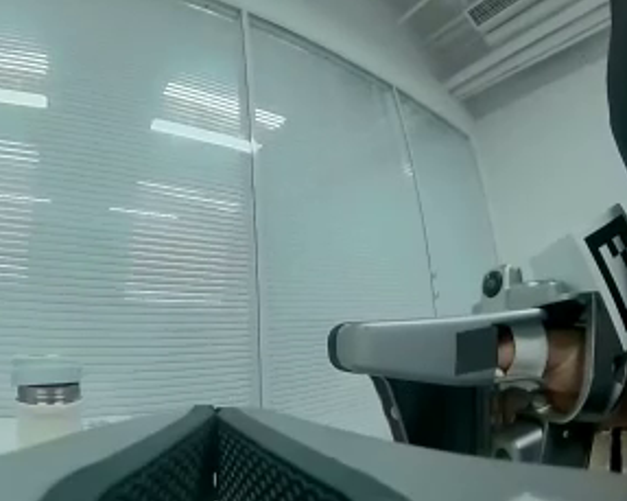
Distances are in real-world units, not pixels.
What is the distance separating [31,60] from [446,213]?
2.212 metres

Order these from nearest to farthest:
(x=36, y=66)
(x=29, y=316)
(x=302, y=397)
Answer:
1. (x=29, y=316)
2. (x=36, y=66)
3. (x=302, y=397)

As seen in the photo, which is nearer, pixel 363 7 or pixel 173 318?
pixel 173 318

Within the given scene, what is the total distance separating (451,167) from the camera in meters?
2.320

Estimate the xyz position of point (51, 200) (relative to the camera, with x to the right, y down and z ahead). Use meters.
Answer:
(-0.684, -0.141, 0.684)

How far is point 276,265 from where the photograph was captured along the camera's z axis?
1139mm

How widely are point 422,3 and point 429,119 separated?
0.917 meters

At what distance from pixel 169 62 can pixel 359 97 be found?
1056mm

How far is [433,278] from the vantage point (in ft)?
6.023

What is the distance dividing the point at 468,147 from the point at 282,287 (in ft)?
7.438

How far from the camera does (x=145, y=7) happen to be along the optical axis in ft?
3.247

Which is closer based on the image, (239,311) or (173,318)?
(173,318)

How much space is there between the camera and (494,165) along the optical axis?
8.892ft

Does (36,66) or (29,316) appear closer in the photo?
(29,316)

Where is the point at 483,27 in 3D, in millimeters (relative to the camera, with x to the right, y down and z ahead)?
(1311, -1549, 2134)

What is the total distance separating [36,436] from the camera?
0.258 m

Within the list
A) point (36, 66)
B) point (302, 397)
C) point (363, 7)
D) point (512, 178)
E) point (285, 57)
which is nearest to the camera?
point (36, 66)

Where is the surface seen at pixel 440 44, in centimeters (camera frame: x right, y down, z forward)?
(120.1, -176.4, 271.9)

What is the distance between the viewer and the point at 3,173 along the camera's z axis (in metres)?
0.599

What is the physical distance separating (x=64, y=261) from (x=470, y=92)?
10.124 feet

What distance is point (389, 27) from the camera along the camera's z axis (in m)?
2.271

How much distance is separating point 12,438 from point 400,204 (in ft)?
5.893

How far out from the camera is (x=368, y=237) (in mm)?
1511
